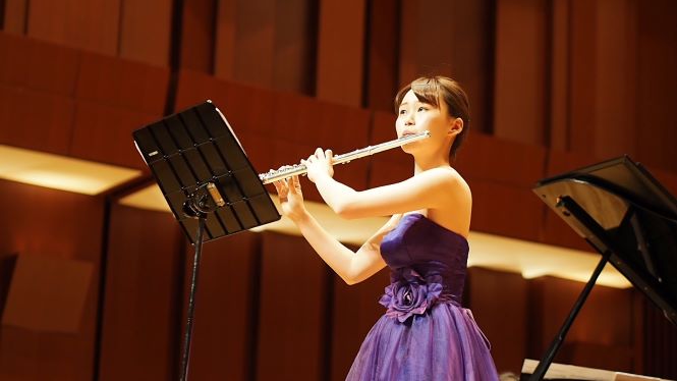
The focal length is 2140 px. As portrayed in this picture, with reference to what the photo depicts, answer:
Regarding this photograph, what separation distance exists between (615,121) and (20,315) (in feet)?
16.8

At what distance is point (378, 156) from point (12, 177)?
1880mm

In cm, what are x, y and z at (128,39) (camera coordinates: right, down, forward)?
(-108, -78, 1098)

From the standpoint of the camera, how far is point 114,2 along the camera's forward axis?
35.8ft

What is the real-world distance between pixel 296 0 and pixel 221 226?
6838mm

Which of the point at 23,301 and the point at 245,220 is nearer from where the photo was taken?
the point at 245,220

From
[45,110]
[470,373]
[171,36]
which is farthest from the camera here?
[171,36]

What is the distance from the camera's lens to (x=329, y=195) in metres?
5.52

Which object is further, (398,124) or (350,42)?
(350,42)

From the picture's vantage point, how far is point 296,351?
11313 millimetres

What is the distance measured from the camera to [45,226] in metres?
10.2

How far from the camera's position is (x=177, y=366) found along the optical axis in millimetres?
10743

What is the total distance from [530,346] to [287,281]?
6.78ft

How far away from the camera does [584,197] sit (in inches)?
250

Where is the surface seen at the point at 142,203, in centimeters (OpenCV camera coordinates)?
(-98, 6, 1070)

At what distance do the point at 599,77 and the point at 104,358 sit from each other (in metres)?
4.69

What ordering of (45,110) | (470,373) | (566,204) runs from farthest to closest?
(45,110) → (566,204) → (470,373)

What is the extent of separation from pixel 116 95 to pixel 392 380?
15.2 ft

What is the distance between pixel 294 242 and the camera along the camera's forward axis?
11.6 meters

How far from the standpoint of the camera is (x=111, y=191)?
10.5m

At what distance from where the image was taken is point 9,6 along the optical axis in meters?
10.3

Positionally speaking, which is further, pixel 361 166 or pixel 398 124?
pixel 361 166

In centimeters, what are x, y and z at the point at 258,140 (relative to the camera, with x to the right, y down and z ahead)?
(-38, -24, 1020)
